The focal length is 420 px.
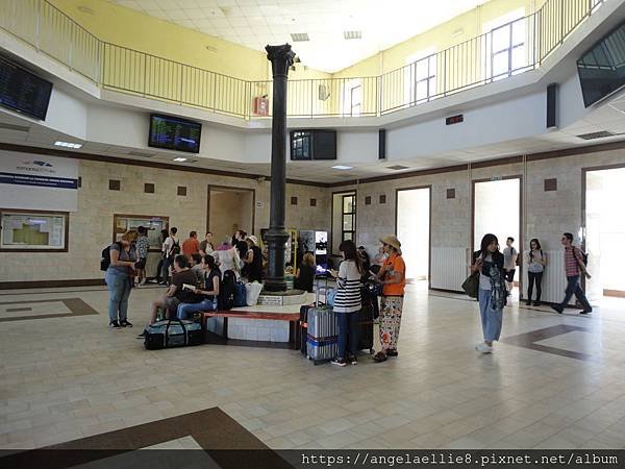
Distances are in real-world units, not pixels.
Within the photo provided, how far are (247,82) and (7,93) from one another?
8.07 metres

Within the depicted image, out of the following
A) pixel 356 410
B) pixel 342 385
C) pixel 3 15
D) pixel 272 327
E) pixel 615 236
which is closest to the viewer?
pixel 356 410

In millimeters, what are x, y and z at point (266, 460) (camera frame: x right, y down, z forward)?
(-304, 1481, 2736)

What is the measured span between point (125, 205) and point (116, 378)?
29.8 ft

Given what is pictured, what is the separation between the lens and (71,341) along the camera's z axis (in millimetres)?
5715

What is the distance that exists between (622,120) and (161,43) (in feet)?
39.3

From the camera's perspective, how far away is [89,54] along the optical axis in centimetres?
986

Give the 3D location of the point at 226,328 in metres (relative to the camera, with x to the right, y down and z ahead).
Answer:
(-1.25, 1.37, 6.05)

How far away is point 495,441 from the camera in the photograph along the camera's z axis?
303 cm

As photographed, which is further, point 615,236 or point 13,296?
point 615,236

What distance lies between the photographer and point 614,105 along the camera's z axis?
6.04m

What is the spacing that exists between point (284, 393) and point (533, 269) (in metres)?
7.84

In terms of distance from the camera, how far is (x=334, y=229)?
55.4 ft

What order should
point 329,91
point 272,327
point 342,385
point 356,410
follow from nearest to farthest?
point 356,410 < point 342,385 < point 272,327 < point 329,91

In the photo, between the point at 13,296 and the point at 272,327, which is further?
the point at 13,296

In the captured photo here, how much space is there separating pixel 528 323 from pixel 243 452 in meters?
6.41

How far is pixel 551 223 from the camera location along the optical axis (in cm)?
979

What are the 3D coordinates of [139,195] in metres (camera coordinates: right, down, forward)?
(-5.22, -1.18, 12.54)

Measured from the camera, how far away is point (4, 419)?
10.7 ft

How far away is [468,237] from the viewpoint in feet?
38.4

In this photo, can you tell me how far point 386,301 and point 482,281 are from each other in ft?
4.52

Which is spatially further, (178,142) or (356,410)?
(178,142)

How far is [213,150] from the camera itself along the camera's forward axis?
11703mm
